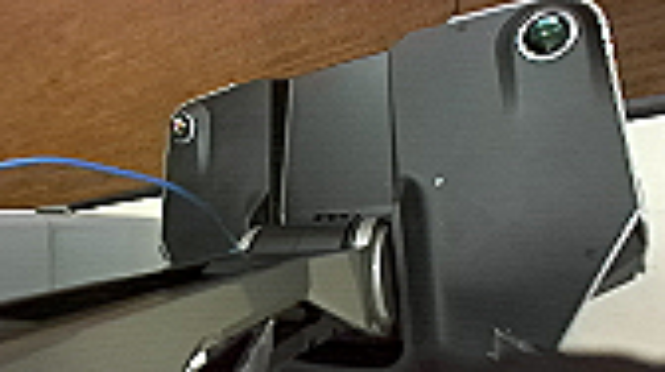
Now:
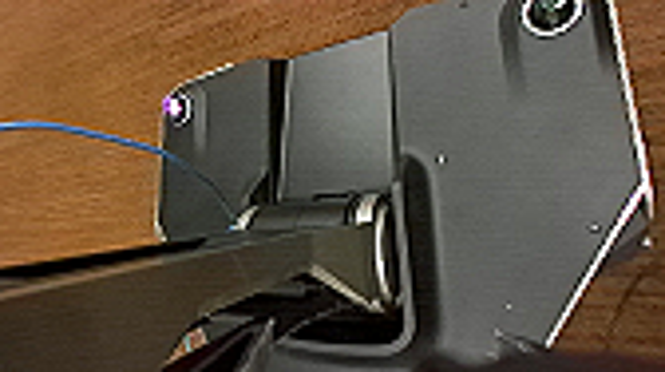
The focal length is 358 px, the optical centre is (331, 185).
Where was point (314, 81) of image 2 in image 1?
[315, 101]
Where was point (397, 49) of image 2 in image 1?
[397, 72]
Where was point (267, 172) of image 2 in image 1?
[267, 193]
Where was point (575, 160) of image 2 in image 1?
[571, 184]
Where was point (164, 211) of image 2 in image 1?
[166, 233]
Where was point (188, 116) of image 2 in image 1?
[191, 136]
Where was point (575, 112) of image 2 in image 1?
[570, 137]
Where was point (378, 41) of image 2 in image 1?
[378, 63]
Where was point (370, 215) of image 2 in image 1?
[368, 238]
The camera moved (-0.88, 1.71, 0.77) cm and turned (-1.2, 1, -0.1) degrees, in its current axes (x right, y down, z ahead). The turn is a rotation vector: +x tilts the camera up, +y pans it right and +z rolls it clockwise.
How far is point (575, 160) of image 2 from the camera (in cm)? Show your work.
Same point in image 1: (571, 184)
Lens distortion: small
Corrected for the turn = (571, 184) rotated by (1.2, -1, 0.1) degrees = (562, 177)
Shift in y = 177 - 160 = 17 px
Pixels from centre = 177 - 185 = -8 px
Depth = (focal length * move down - pixels from centre * move ahead) / shift = (358 * 1.71 - (-8) * 0.77) / 17 = (612.18 - (-6.16)) / 17 = 618.34 / 17 = 36.4 cm
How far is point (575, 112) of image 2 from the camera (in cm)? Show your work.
Same point in image 1: (570, 137)
Lens distortion: small
Corrected for the turn = (570, 137) rotated by (1.2, -1, 0.1) degrees = (562, 130)
Shift in y = 130 - 112 = 18 px
Pixels from centre = 130 - 185 = -55 px
Depth = (focal length * move down - pixels from centre * move ahead) / shift = (358 * 1.71 - (-55) * 0.77) / 18 = (612.18 - (-42.35)) / 18 = 654.53 / 18 = 36.4 cm
